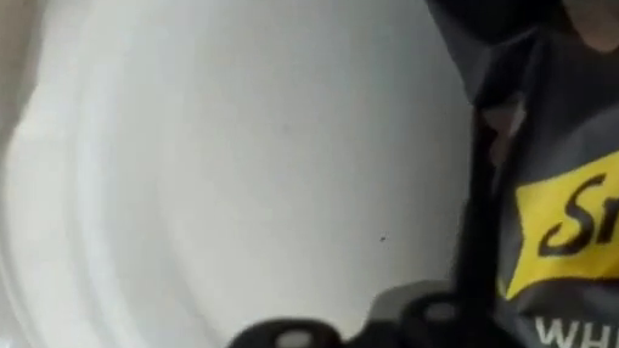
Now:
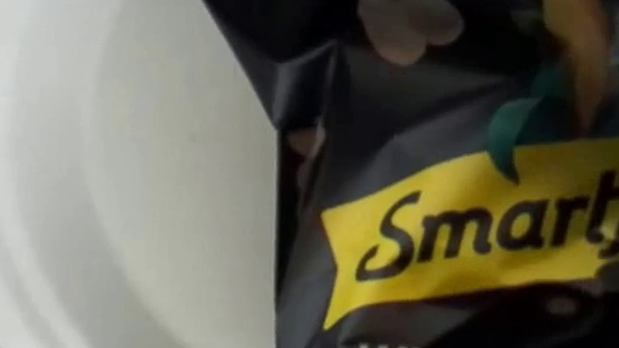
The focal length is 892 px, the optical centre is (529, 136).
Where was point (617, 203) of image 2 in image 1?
moved
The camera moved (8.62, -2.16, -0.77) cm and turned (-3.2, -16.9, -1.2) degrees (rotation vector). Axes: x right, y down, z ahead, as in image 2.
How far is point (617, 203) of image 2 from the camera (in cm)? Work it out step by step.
Same point in image 1: it moved, so can't triangulate
Estimated depth ≈ 14.2 cm
